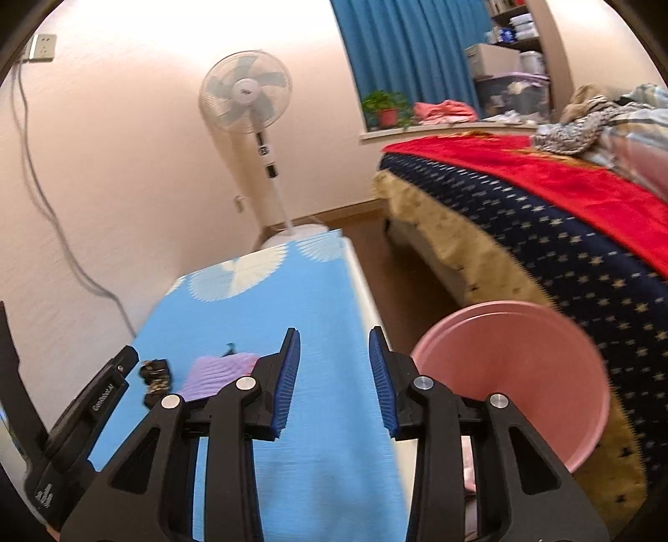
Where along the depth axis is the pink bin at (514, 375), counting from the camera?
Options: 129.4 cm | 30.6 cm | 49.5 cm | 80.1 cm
30.6 cm
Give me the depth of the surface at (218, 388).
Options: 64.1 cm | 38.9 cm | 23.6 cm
23.6 cm
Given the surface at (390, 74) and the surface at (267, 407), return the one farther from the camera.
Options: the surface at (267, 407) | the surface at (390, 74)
the surface at (390, 74)
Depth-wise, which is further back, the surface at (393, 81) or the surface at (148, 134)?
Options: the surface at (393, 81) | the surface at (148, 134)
the surface at (393, 81)
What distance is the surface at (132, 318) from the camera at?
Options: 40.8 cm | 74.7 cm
40.8 cm
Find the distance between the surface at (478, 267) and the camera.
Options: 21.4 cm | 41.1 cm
41.1 cm
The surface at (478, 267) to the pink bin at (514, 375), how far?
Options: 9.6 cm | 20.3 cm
20.3 cm
